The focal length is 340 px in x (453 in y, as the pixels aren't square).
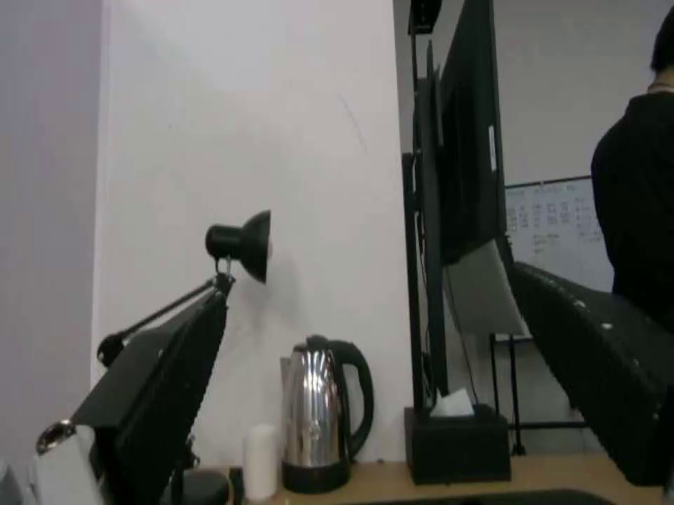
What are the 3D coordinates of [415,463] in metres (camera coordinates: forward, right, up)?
(0.699, 0.163, -0.313)

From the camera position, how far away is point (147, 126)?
35.44 inches

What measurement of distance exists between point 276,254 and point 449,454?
516mm

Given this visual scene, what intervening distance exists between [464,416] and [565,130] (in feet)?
8.90

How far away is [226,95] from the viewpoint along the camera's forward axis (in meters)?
0.89

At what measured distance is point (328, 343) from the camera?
761mm

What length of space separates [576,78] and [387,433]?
116.34 inches

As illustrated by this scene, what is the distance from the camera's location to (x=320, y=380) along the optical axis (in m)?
0.71

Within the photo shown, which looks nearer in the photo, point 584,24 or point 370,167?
point 370,167

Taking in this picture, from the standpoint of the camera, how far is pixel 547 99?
2.78 meters

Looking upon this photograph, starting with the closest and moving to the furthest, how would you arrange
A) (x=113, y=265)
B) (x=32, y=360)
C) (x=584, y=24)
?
(x=32, y=360) → (x=113, y=265) → (x=584, y=24)

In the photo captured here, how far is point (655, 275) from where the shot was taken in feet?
3.15

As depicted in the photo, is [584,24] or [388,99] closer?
[388,99]

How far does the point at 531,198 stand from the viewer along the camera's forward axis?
264.2cm

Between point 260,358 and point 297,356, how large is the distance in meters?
0.17

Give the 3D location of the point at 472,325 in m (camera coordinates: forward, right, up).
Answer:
(1.911, 0.758, -0.276)

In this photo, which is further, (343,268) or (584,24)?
(584,24)

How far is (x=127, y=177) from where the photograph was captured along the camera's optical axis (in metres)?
0.90

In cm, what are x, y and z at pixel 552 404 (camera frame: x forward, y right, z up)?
(259.3, 164.1, -82.5)

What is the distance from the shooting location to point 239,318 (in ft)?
2.82

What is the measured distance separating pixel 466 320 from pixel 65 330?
5.856 feet

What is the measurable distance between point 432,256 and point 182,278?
65.6cm

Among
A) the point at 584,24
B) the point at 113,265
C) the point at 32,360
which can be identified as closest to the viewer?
the point at 32,360
